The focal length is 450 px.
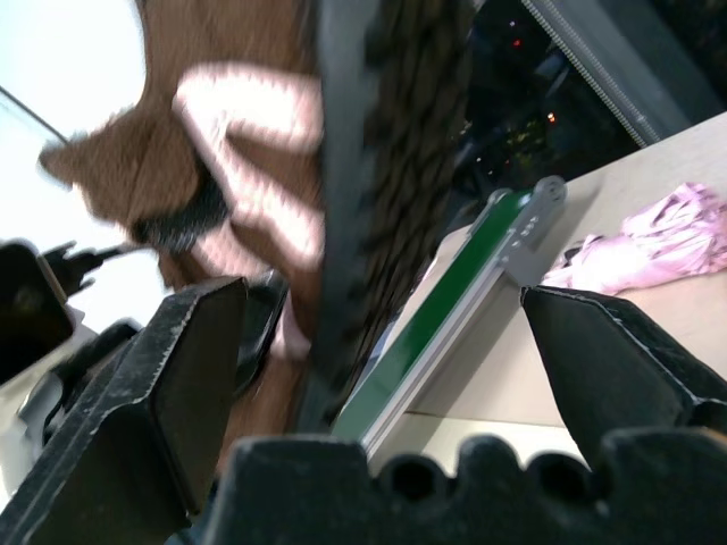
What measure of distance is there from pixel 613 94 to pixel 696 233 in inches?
18.07

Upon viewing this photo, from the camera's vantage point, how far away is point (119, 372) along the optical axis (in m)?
0.063

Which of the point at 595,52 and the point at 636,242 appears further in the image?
the point at 595,52

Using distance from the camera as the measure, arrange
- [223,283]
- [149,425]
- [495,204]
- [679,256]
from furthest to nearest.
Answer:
[495,204], [679,256], [223,283], [149,425]

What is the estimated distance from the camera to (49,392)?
0.130 metres

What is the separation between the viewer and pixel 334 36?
86mm

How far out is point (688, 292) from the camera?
340 mm

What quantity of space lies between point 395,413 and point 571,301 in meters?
0.359

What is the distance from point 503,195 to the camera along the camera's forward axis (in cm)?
55.5

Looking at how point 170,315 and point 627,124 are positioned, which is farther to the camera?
point 627,124

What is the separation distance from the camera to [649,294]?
0.369 m

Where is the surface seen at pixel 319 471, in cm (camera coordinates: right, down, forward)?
(-0.4, 2.1, 4.7)

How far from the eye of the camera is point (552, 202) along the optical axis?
49.2 cm

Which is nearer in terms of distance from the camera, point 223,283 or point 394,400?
point 223,283

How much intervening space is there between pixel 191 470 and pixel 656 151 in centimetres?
59.5

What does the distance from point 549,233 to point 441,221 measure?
0.459m

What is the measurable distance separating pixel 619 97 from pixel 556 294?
74.1 centimetres

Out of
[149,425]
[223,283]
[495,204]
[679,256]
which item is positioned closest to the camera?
[149,425]

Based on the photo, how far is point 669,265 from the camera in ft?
1.106

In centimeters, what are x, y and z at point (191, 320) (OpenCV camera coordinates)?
(-2.7, 0.8, 7.2)

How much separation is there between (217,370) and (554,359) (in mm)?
67

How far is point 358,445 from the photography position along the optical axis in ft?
0.168

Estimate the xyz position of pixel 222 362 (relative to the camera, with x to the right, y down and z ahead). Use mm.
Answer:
(-26, 17, 84)
